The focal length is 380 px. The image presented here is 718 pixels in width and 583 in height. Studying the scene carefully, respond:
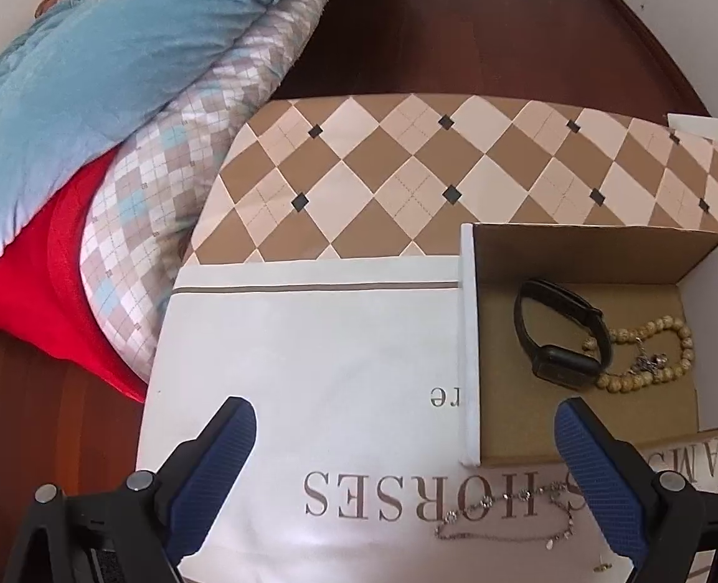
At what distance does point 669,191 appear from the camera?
0.806 ft

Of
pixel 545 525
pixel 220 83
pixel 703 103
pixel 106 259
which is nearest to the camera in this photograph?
pixel 545 525

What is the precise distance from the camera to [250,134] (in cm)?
35.4

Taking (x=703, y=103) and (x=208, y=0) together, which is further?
(x=703, y=103)

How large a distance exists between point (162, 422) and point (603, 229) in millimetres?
318

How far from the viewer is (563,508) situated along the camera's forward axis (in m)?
0.179

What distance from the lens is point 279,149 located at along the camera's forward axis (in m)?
0.335

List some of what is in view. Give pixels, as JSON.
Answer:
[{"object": "tan bead bracelet", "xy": [649, 361]}, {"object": "black watch band", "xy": [556, 330]}, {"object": "thin silver chain", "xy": [506, 516]}]

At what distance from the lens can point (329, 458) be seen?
221 millimetres

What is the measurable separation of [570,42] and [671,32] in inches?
16.20

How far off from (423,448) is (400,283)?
110 mm

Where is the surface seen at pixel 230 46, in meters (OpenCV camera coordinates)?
(-0.180, -0.320, 0.412)

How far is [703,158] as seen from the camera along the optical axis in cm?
25.1

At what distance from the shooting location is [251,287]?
280mm

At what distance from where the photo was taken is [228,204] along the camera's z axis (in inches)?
12.47

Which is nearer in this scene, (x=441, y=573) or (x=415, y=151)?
(x=441, y=573)

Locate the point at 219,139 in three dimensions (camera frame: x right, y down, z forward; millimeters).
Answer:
(-161, -169, 388)

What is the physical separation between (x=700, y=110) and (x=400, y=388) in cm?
130.8
